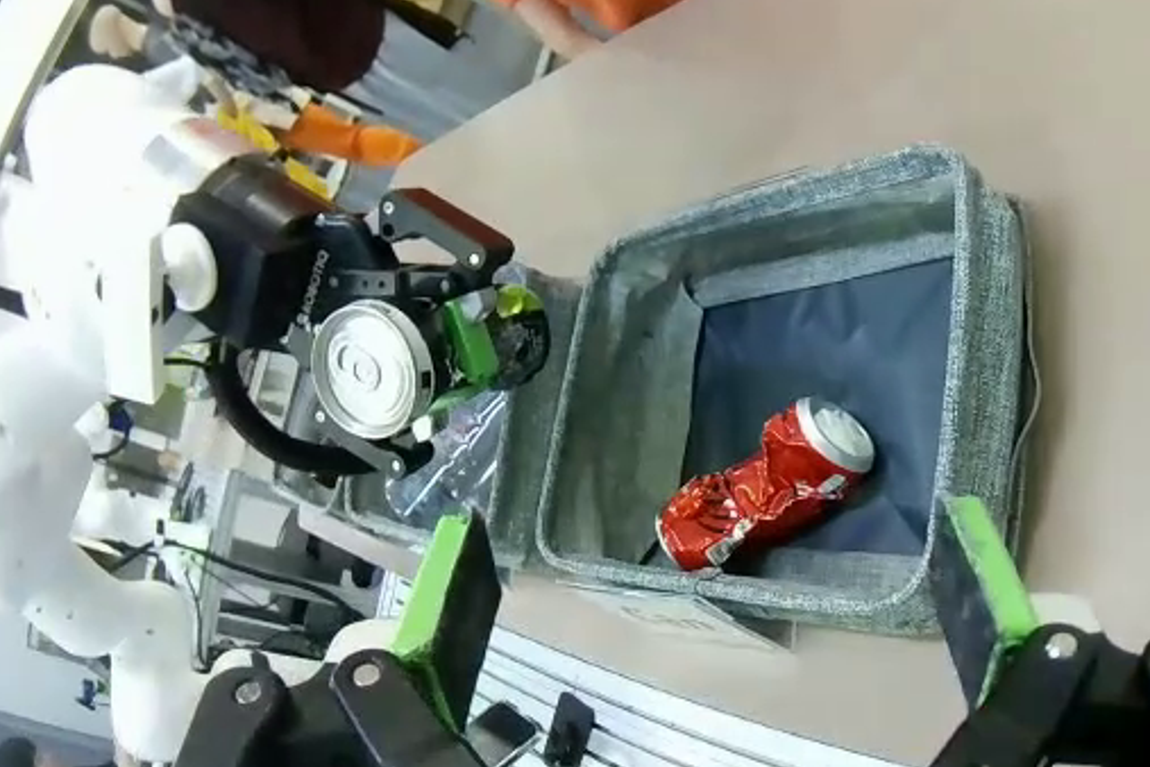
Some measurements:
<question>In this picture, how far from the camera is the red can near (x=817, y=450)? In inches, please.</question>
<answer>roughly 16.2 in</answer>
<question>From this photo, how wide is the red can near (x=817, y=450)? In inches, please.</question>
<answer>roughly 1.8 in</answer>
